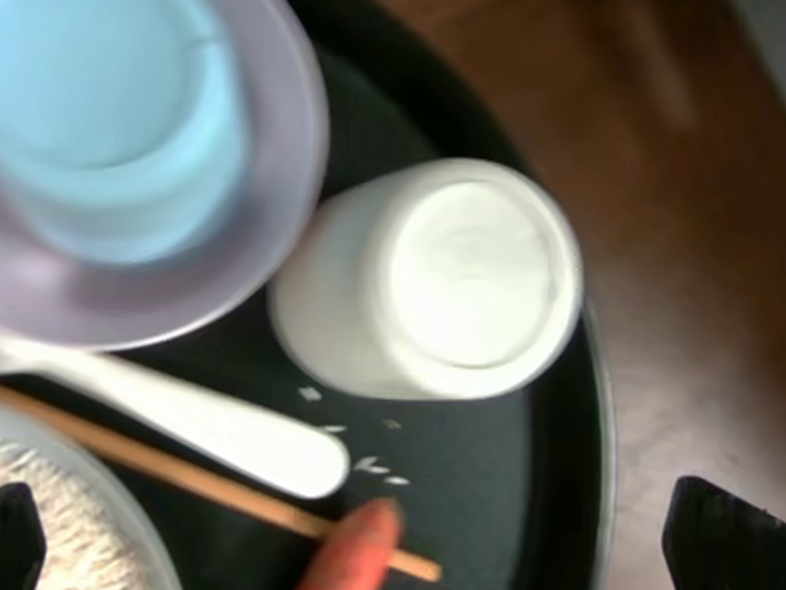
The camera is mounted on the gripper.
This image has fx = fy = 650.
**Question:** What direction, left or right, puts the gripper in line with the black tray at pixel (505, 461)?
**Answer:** right

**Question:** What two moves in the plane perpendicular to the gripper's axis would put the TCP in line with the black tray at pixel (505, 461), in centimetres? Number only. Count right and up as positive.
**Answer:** [5.4, -9.1]

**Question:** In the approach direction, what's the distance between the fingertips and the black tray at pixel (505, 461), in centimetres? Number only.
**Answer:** 11.5

